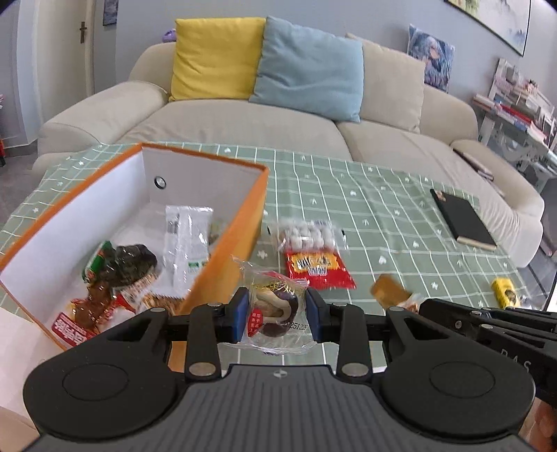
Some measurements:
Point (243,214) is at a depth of 10.1 inches.
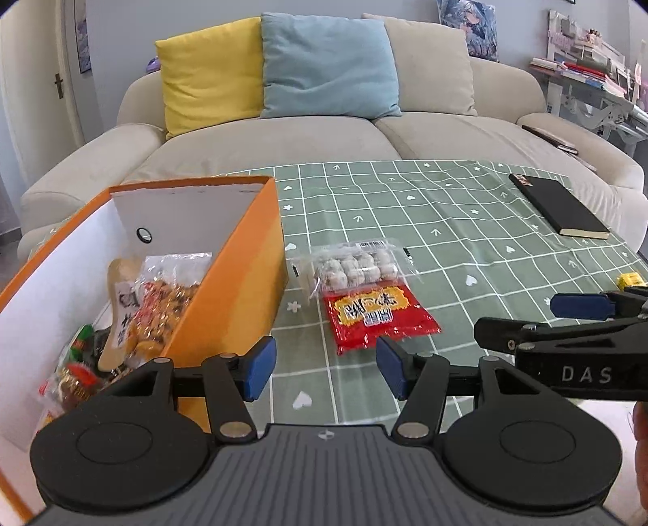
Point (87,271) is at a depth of 10.0 inches.
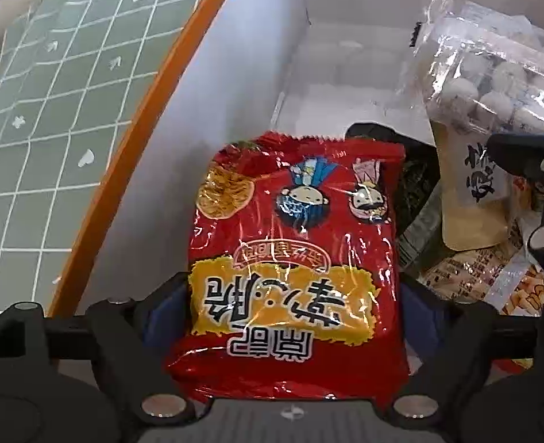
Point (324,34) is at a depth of 11.4 inches.
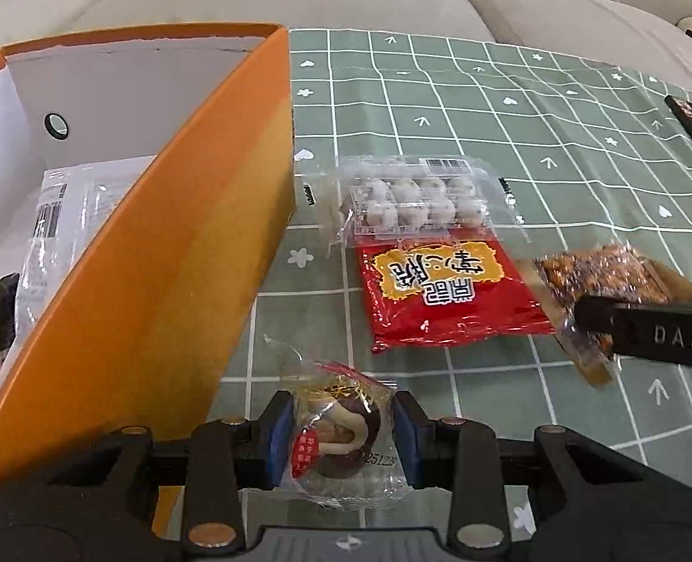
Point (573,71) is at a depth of 18.2 inches.
